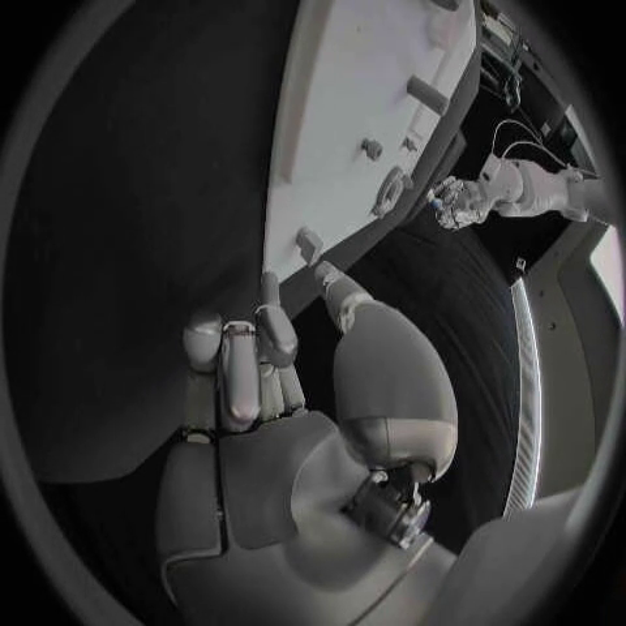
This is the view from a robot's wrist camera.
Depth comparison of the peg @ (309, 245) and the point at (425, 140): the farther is the point at (425, 140).
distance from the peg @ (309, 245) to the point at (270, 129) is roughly 85 mm
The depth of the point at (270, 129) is 81 mm.
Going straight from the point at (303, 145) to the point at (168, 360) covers 177 mm.
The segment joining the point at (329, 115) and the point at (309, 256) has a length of 97 mm.
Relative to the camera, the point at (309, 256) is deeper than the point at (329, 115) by 84 mm.
